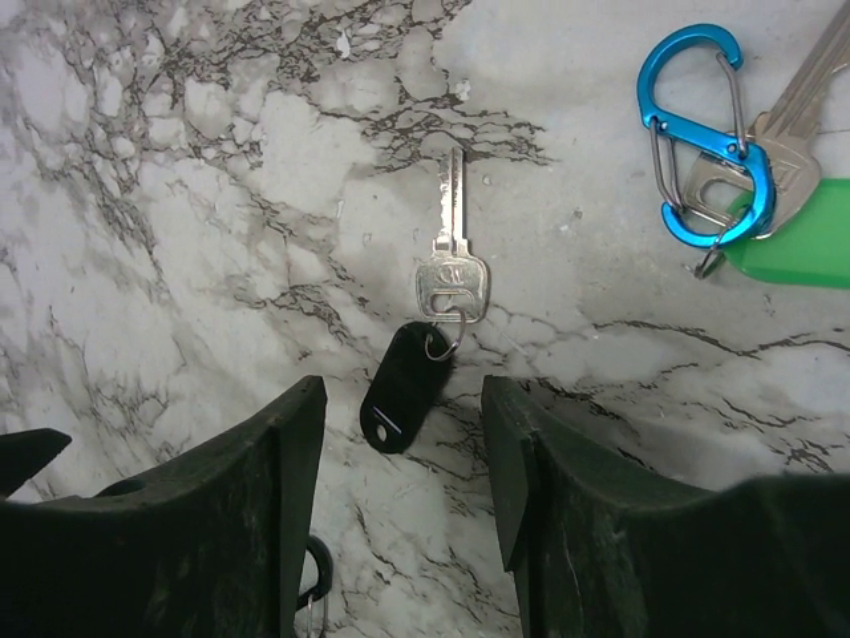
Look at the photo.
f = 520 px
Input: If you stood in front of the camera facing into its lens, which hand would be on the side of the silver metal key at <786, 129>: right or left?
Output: Left
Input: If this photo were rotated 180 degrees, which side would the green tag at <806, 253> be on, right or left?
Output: Left
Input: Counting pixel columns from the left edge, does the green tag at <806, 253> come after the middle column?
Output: Yes
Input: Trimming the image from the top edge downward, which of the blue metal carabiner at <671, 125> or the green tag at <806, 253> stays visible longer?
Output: The green tag
